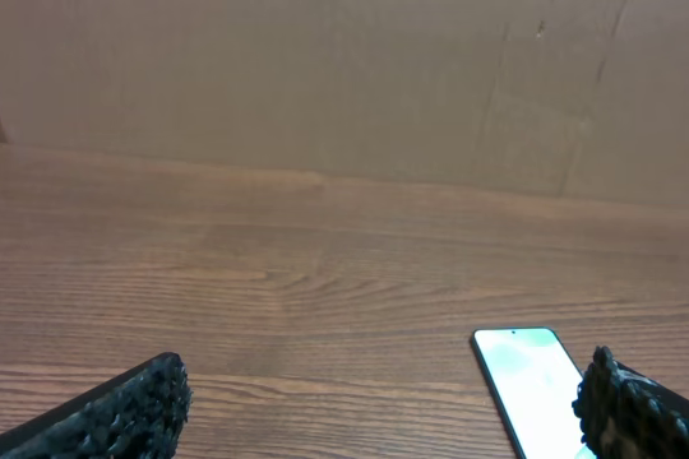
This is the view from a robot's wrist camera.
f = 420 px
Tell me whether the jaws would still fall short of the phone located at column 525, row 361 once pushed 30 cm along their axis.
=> no
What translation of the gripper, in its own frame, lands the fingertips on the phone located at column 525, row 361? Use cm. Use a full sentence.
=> Measured from the fingertips in the gripper's frame, the phone located at column 525, row 361 lies 10.6 cm to the right, 16.4 cm down and 17.7 cm forward.
